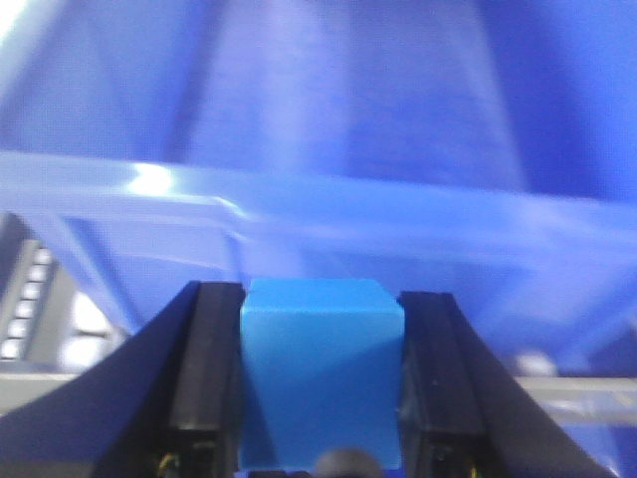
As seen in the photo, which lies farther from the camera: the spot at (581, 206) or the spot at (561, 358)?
The spot at (561, 358)
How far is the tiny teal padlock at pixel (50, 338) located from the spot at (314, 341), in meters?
Not in view
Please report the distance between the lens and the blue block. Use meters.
0.101 metres
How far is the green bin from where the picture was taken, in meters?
Green bin not visible
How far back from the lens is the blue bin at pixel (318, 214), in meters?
0.178 metres
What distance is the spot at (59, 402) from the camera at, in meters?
0.071 metres
